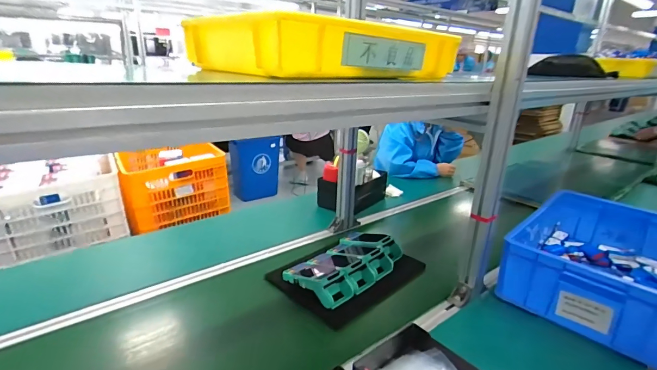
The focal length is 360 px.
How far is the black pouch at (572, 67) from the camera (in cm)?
139.0
